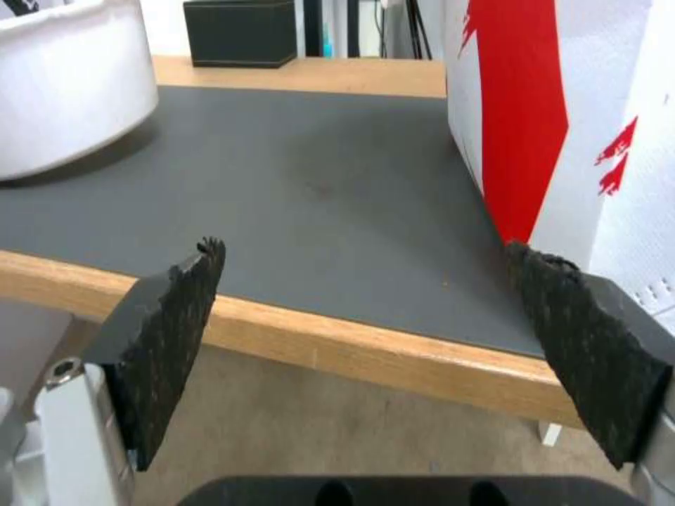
how much farther point column 60, row 74 is than the bag seen at column 534, row 105 (cm) = 12.8
